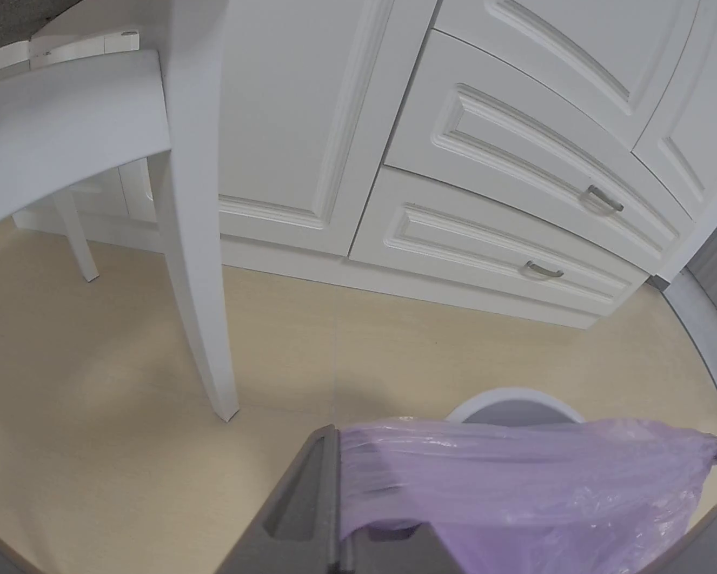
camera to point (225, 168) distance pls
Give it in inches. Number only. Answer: 14.1
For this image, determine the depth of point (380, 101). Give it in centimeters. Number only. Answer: 30.8
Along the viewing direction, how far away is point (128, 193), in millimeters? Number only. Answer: 361
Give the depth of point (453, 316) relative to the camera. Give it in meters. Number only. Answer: 0.599
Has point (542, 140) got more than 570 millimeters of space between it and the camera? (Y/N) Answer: N
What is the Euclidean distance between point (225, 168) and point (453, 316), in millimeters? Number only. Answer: 522
